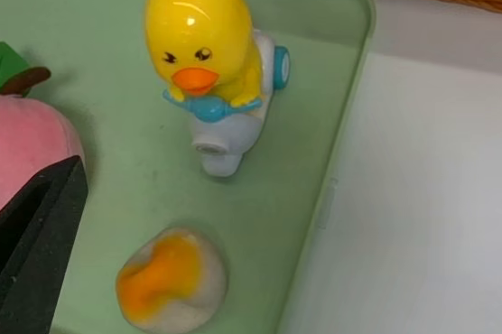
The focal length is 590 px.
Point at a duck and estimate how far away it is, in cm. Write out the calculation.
Location: (199, 23)
Edge pixels: (149, 51), (253, 27)
Span in pixels = sqrt((253 - 149)**2 + (51 - 27)**2) = 107 px
Real span ~ 5.1 cm
Depth = focal length * real span / span in pixels = 590 * 5.1 / 107 = 28.1 cm
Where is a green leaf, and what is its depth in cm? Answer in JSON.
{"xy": [3, 63], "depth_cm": 36.5}
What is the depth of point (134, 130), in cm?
38.7
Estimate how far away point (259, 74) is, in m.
0.316
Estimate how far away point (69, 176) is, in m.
0.111
